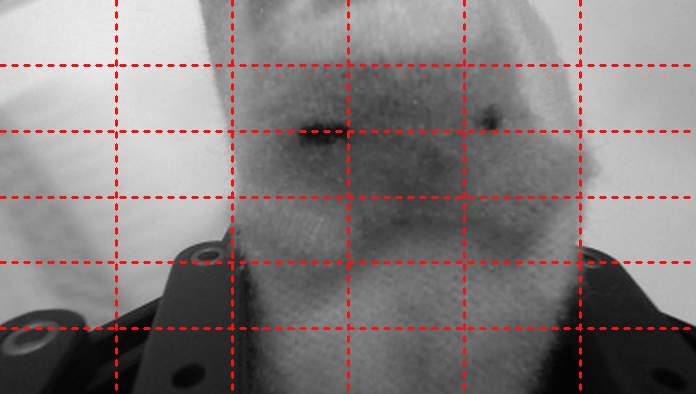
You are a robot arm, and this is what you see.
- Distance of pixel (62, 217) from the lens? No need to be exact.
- Approximately 22 cm.
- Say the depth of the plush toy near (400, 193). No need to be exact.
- 6 cm, roughly.
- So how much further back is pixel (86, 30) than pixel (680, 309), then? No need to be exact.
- My estimate is 6 cm.
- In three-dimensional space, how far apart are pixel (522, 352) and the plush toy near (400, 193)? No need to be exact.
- Around 3 cm, point to point.
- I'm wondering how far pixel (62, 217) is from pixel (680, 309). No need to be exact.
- About 34 cm.
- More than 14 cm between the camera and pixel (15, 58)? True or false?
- true
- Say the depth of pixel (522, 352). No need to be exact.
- Maybe 6 cm.
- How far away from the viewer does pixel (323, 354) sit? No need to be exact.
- Roughly 6 cm.
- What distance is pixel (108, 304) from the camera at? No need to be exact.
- Pixel (108, 304) sits about 20 cm away.
